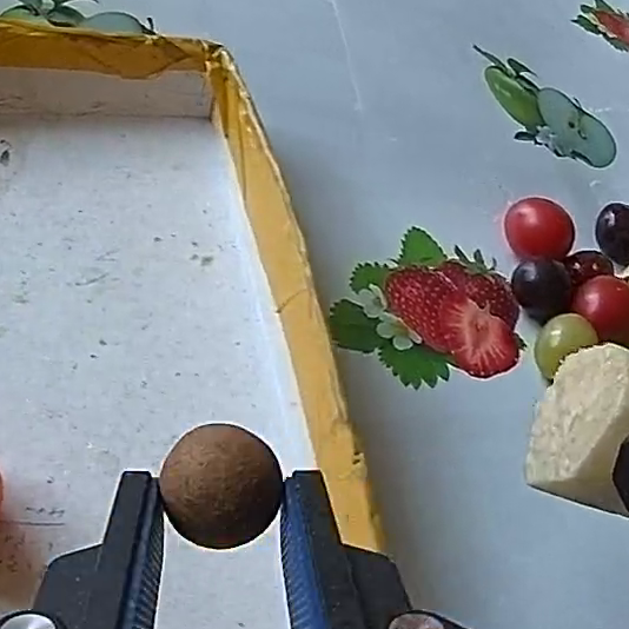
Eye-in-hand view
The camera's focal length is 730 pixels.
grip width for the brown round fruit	2.0 cm
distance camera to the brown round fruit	11.0 cm
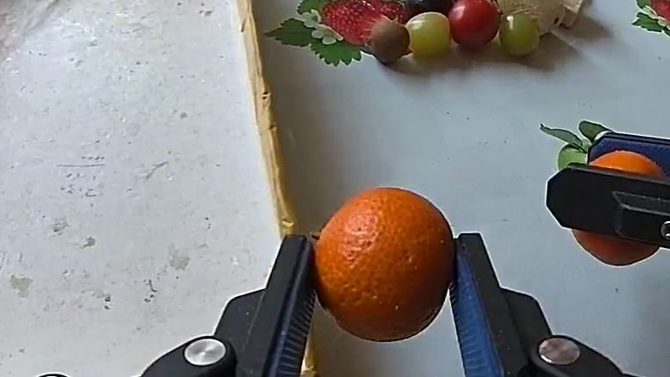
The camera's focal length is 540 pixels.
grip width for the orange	2.9 cm
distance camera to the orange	10.3 cm
